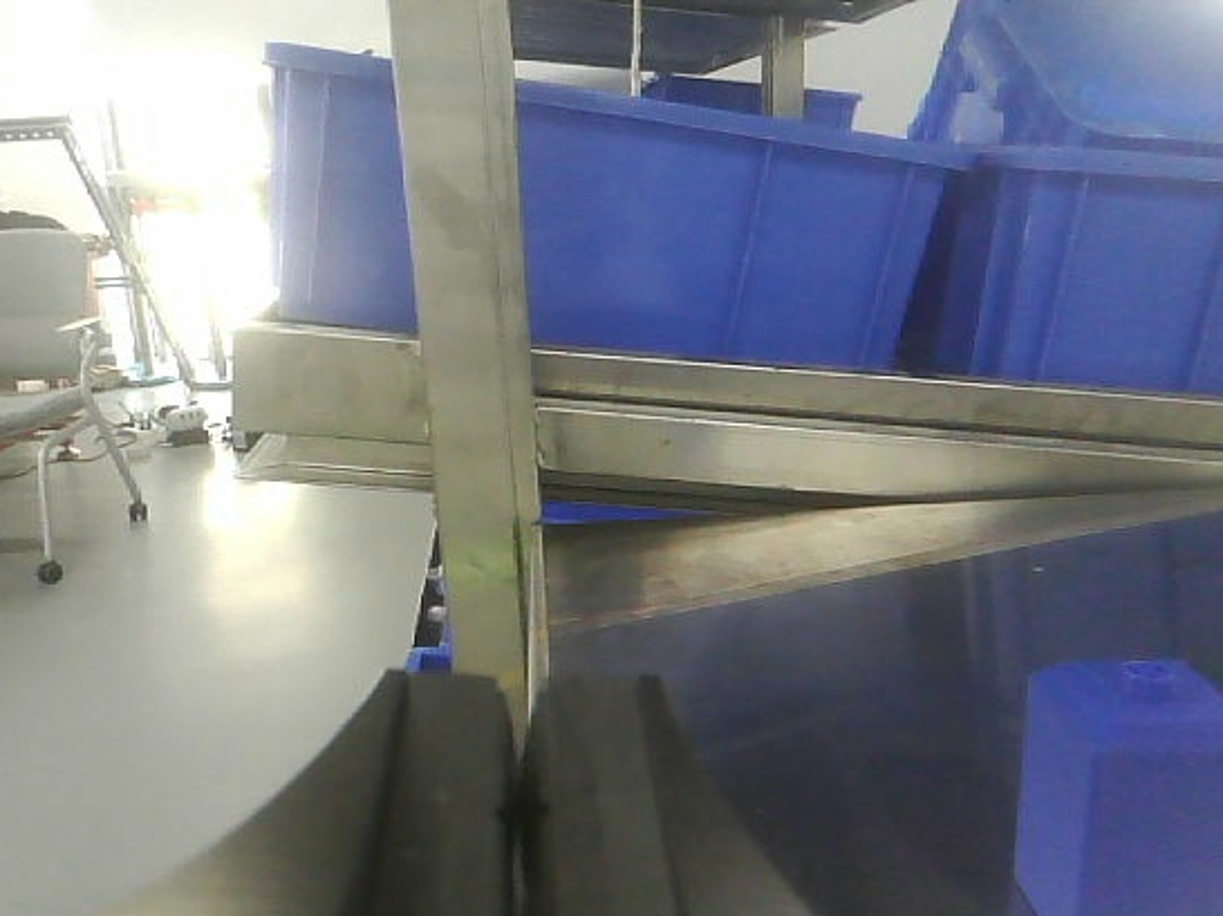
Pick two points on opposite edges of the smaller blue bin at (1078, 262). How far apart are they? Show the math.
Real span ≈ 14.7 cm
Edges: (1070, 384), (1087, 150)
Span in the image = √((1087 - 1070)² + (384 - 150)²) = 235 px
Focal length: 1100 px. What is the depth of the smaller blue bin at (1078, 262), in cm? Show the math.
Distance = focal length · real span / span in the image = 1100 · 14.7 / 235 = 68.8 cm
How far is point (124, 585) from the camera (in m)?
2.55
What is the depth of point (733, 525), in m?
0.66
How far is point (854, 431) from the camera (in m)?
0.67
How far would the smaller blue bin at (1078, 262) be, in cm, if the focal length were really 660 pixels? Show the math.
Distance = focal length · real span / span in the image = 660 · 14.7 / 235 = 41.3 cm
